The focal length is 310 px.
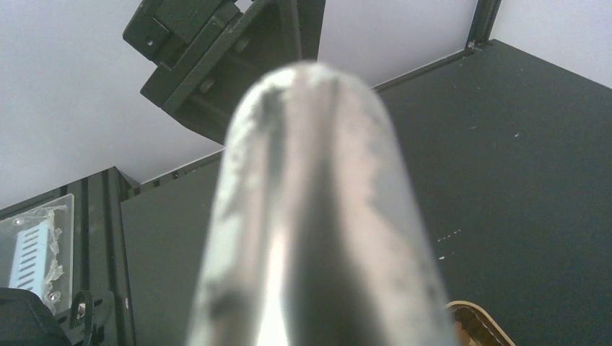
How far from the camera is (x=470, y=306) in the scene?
0.236 meters

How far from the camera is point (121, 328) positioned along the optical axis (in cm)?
30.7

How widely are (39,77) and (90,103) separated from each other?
0.057m

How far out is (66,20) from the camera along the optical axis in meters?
0.344

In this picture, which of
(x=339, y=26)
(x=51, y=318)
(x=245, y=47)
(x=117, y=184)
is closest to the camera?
(x=245, y=47)

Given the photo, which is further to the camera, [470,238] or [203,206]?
[203,206]

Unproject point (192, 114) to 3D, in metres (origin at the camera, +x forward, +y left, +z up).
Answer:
(0.123, 0.043, 0.023)

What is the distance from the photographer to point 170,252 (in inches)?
14.34

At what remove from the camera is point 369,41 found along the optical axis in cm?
53.9

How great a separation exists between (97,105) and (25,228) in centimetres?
18.8

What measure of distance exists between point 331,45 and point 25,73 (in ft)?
1.346

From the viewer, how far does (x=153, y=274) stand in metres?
0.348

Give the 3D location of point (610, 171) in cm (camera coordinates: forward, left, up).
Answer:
(36.6, -36.4, 0.3)

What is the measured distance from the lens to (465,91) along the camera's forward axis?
19.58 inches

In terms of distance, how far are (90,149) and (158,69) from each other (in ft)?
1.374

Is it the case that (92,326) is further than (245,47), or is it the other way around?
(92,326)

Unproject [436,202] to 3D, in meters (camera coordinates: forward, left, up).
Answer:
(0.365, -0.157, -0.034)

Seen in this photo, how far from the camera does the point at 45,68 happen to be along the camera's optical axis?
364 mm

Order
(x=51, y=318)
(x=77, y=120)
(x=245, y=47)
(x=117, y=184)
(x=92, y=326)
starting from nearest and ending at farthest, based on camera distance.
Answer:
(x=245, y=47)
(x=51, y=318)
(x=92, y=326)
(x=77, y=120)
(x=117, y=184)

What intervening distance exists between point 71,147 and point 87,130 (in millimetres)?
35

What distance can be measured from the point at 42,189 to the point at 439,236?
543mm

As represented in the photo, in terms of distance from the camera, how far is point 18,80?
0.360m

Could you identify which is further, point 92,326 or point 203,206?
point 203,206
